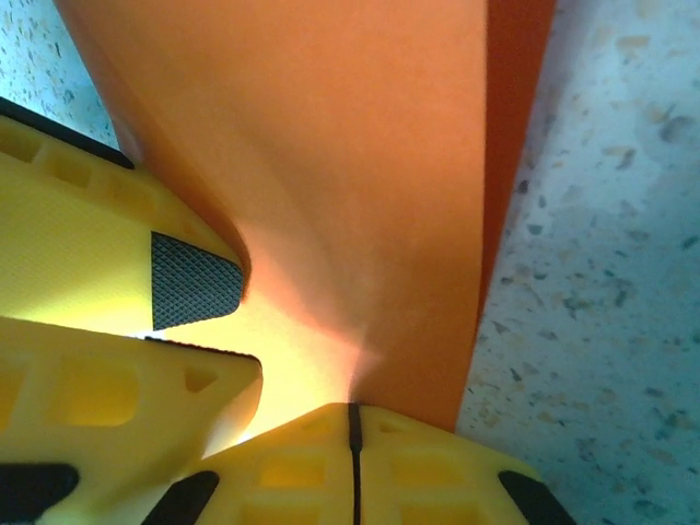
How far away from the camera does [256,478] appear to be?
6.3 centimetres

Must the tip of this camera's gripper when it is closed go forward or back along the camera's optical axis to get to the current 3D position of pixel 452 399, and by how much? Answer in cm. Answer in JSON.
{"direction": "back", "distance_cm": 1.7}

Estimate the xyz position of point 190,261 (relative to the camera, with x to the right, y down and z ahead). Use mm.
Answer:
(-35, -1, 94)

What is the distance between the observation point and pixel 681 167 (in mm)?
46

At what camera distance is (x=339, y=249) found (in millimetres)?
79

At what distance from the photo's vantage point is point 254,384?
7.4cm

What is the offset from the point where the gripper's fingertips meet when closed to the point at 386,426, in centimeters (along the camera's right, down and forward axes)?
(0.5, -0.5, -1.4)

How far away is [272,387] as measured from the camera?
0.359ft

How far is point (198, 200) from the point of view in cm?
10.0

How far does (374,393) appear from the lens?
87mm

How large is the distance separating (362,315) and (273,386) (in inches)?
1.62

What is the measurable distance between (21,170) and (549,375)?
0.312 ft

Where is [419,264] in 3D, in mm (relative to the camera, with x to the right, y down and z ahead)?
(11, 0, 70)

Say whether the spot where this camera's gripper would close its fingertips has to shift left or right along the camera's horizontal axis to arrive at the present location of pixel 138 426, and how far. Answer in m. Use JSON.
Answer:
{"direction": "left", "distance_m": 0.029}

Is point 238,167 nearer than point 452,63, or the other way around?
point 452,63

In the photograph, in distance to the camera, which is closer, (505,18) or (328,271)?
(505,18)

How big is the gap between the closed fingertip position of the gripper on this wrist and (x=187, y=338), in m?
0.063

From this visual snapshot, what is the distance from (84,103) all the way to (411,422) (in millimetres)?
122

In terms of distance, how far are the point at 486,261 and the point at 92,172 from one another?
8.1 cm

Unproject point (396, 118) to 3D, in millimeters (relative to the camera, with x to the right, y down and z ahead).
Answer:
(7, -22, 63)

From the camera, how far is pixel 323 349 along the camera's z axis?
91 millimetres

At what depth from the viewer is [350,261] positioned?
0.078 m

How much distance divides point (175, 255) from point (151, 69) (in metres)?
0.041

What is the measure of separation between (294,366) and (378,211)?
47 mm

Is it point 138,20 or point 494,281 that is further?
point 138,20
